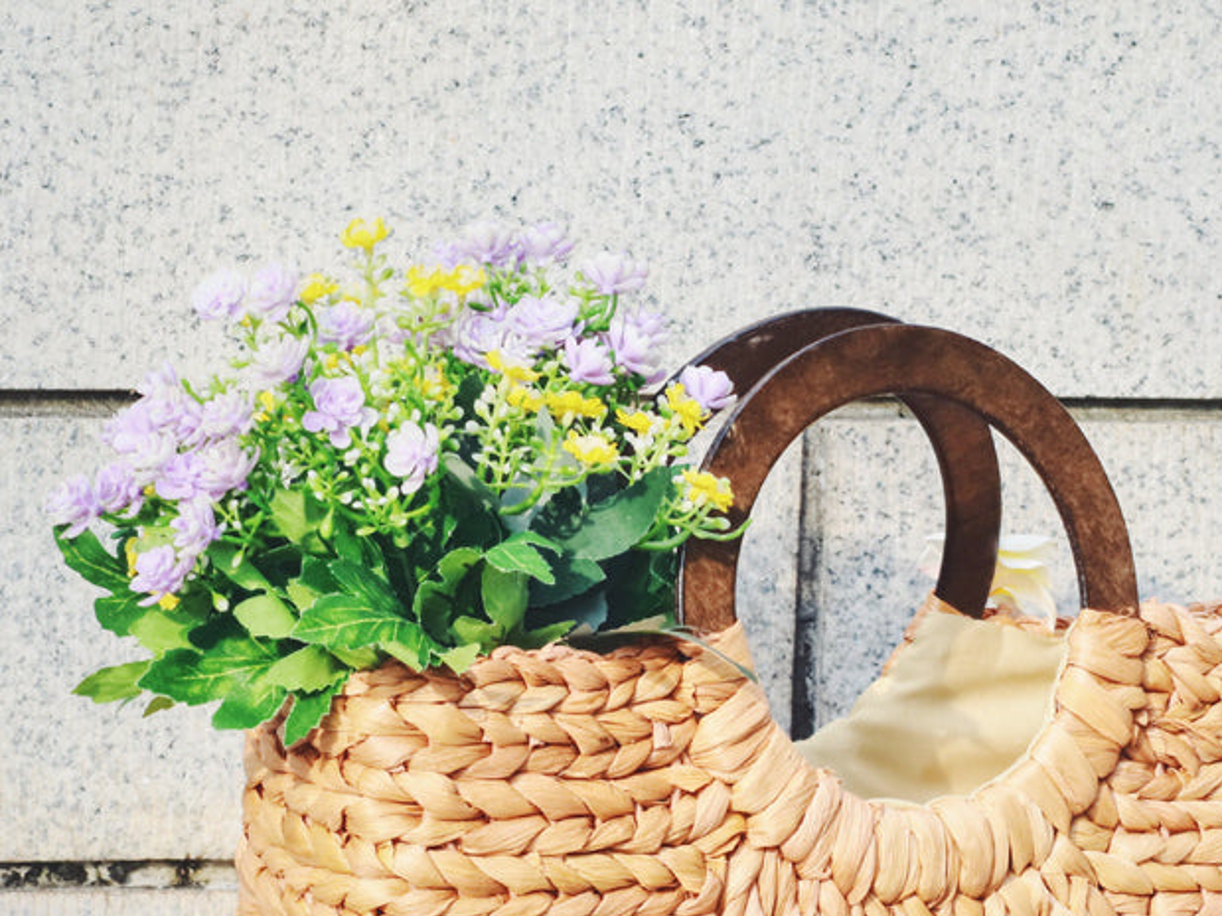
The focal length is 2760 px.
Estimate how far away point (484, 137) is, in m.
1.014
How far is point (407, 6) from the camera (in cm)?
100.8
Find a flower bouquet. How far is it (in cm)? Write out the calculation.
Pixel: (393, 474)
Opposite edges: (91, 581), (719, 374)
Size in the image = sqrt((719 - 91)**2 + (581 - 374)**2) = 661 px
Physical size ~ 18.7 cm
Distance = focal length * physical size / size in the image = 2760 * 18.7 / 661 = 78.1 cm
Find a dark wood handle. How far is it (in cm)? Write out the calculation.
Pixel: (940, 397)
Opposite edges: (715, 437), (1110, 484)
Size in the image = sqrt((1110 - 715)**2 + (484 - 437)**2) = 398 px
Physical size ~ 12.2 cm
Distance = focal length * physical size / size in the image = 2760 * 12.2 / 398 = 84.6 cm
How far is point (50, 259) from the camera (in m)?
0.998
